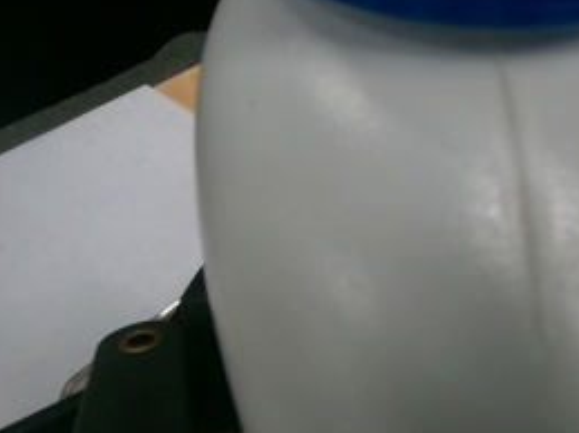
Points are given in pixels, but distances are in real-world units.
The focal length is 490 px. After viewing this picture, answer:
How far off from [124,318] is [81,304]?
0.030m

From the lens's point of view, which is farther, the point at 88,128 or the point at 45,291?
the point at 88,128

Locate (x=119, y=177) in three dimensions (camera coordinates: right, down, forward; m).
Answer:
(-0.128, -0.030, 0.395)

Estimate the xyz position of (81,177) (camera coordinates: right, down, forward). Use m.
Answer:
(-0.156, -0.030, 0.396)

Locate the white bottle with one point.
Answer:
(488, 266)

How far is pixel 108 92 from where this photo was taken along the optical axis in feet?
4.962

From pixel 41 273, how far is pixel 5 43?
3.812ft

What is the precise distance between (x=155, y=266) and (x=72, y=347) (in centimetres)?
6.7

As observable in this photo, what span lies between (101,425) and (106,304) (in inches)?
10.93

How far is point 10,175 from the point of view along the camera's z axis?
0.401m

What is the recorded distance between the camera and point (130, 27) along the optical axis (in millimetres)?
1438

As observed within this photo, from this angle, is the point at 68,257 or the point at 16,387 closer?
the point at 16,387

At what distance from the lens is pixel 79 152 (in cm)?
41.4

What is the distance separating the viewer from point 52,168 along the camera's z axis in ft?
1.324

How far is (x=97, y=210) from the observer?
372 mm

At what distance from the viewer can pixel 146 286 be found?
1.072ft

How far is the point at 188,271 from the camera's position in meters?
0.333

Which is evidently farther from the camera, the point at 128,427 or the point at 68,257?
the point at 68,257
